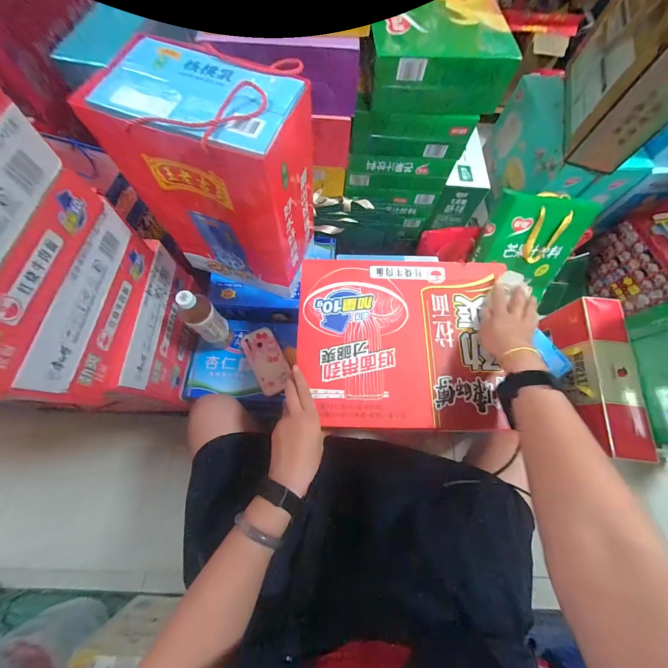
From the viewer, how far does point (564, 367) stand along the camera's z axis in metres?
0.755

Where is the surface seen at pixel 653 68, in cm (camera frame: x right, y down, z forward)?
(64.5, -53.5, 56.8)

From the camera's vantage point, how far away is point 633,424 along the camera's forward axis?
2.431 feet

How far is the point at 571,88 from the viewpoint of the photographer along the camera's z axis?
798 millimetres

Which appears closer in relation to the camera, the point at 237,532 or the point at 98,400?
the point at 237,532

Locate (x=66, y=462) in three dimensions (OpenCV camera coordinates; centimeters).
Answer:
(-99.4, 47.6, 104.5)

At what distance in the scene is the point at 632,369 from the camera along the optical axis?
2.457 feet

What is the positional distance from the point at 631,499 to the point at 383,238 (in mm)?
766

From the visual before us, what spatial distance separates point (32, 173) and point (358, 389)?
0.493m

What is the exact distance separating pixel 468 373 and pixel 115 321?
1.965ft

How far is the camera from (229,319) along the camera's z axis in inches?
28.45

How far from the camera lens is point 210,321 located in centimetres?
58.4

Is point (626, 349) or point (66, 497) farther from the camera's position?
point (66, 497)

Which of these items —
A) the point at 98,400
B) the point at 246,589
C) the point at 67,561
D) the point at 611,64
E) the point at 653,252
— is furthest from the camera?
the point at 67,561

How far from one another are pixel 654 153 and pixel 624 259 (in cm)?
32.1

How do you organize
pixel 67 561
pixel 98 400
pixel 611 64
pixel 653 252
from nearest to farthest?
1. pixel 98 400
2. pixel 611 64
3. pixel 653 252
4. pixel 67 561

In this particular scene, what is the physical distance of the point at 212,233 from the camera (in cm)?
55.4

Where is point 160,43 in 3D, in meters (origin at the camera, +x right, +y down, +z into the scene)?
(-0.252, -0.421, 0.408)

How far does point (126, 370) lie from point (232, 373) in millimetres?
230

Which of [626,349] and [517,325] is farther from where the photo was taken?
[626,349]

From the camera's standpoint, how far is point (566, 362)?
0.755 meters

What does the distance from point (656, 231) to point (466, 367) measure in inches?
36.94

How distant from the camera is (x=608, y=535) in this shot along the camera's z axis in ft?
0.782
